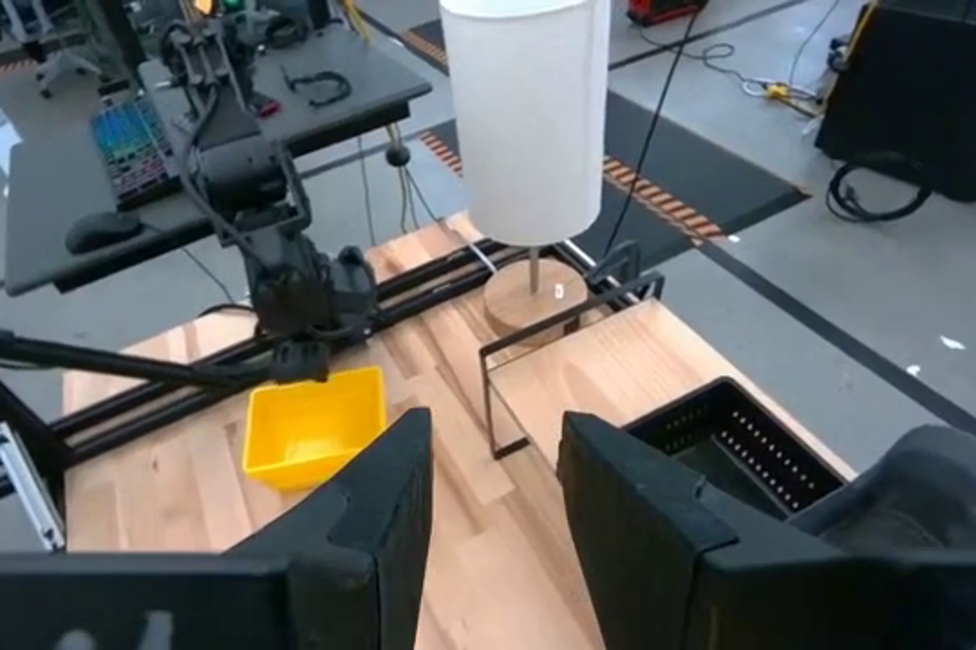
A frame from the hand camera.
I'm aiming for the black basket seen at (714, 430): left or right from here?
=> Right.
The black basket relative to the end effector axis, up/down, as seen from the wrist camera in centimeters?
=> 19.0 cm down.
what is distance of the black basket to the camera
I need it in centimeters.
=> 47.7 cm.
